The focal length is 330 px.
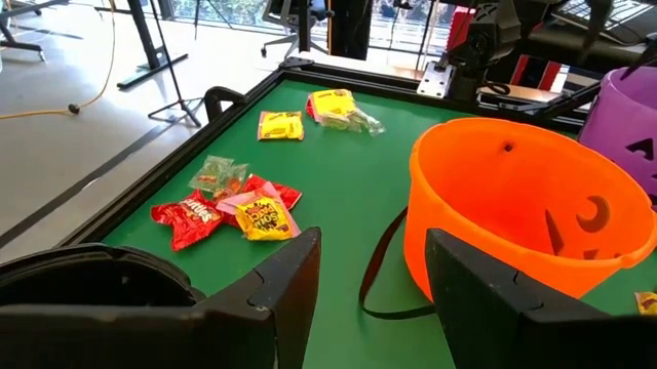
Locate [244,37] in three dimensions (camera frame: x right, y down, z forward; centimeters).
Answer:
(-89.5, -155.5, 342.1)

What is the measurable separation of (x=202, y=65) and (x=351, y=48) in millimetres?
1311

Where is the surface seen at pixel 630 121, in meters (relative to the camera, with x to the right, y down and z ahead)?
(0.323, -0.071, 0.355)

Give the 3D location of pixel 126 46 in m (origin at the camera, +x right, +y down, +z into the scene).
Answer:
(-1.938, -1.336, 3.116)

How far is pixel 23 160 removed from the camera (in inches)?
72.11

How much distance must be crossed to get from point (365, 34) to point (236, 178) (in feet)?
9.115

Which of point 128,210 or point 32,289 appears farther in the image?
point 128,210

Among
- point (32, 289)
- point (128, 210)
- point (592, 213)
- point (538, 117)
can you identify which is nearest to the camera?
point (32, 289)

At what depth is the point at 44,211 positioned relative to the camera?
5.104ft

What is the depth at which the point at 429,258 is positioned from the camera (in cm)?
9.9

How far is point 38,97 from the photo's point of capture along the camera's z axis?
2.364m

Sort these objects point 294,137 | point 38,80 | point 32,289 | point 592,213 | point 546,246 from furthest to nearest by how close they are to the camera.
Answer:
point 38,80 → point 294,137 → point 546,246 → point 592,213 → point 32,289

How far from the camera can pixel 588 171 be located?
29.5 centimetres

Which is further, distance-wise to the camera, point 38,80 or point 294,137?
point 38,80

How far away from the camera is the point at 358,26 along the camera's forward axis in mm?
2777

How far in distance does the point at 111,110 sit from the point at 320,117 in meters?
2.313

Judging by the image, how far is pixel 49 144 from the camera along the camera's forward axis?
6.414 feet

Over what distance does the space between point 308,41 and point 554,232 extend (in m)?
2.192

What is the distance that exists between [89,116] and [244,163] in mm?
2323

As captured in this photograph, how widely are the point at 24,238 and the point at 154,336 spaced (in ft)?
6.339

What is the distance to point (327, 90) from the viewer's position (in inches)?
26.60

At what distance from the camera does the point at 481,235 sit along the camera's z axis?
0.705 feet

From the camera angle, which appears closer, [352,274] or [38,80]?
[352,274]
